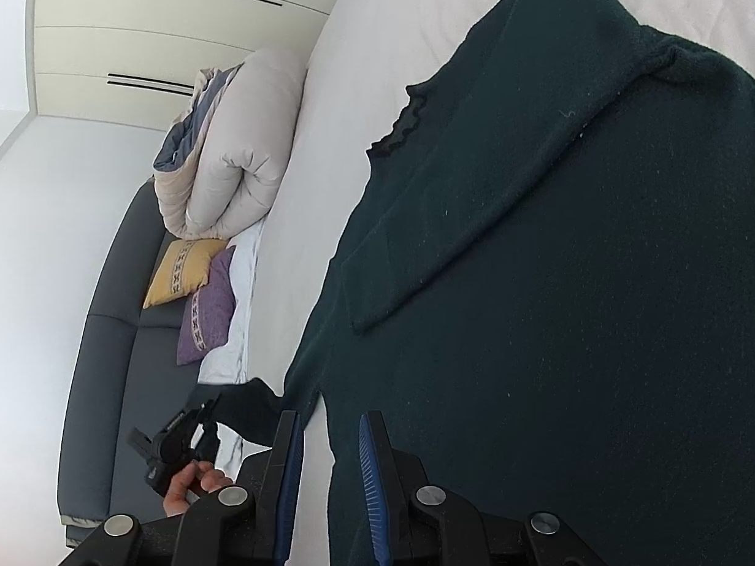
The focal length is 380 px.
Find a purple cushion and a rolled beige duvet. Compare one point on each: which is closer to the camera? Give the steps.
Purple cushion: at (209, 314), depth ≈ 146.3 cm
Rolled beige duvet: at (230, 158), depth ≈ 116.3 cm
Depths: 116.3 < 146.3
Closer to the camera: rolled beige duvet
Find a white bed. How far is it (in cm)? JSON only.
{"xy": [341, 84], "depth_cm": 79.8}
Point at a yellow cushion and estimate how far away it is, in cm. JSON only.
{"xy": [181, 278], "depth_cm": 159.3}
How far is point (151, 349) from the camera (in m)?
1.671
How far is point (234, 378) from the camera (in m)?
1.257
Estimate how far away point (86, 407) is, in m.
1.454
